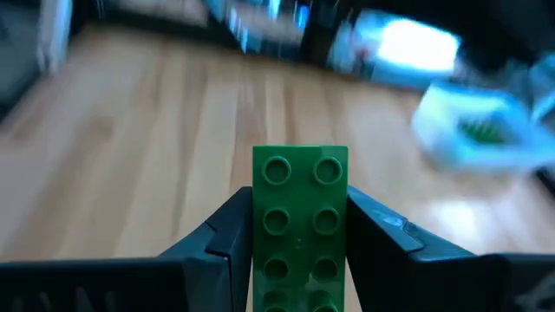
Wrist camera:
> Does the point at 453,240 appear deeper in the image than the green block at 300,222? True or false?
True
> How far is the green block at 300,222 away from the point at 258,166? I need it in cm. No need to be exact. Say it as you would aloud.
Two centimetres
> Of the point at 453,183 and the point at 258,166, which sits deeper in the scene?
The point at 453,183
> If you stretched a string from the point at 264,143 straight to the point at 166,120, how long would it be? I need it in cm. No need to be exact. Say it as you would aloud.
Twelve centimetres
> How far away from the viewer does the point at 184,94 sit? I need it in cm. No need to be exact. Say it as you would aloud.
Thirty-six centimetres
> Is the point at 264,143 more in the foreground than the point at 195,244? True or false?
False
